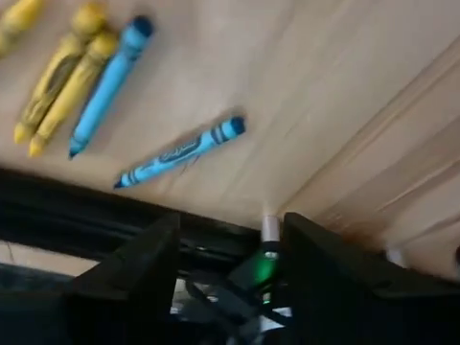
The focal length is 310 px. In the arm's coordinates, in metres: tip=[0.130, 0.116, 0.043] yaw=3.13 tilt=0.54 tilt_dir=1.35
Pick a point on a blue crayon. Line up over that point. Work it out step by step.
Blue crayon: at (229, 129)
Where the gripper would land: (240, 136)
Error right in the picture ≈ -0.005 m
Error up in the picture ≈ 0.004 m
Picture right, in the arm's axes = (cos(yaw), sin(yaw)) = (cos(3.13), sin(3.13)) = (-1.000, 0.012)
Picture up, in the arm's axes = (-sin(yaw), cos(yaw)) = (-0.012, -1.000)
Move = error right × picture right + error up × picture up = -0.005 × (-1.000, 0.012) + 0.004 × (-0.012, -1.000) = (0.005, -0.004) m
Goal = tip + move = (0.130, 0.116) + (0.005, -0.004) = (0.135, 0.112) m
Length of the move = √(0.005² + (-0.004)²) = 0.006 m
Lined up to begin with (within 0.02 m)? 0.006 < 0.02, so yes
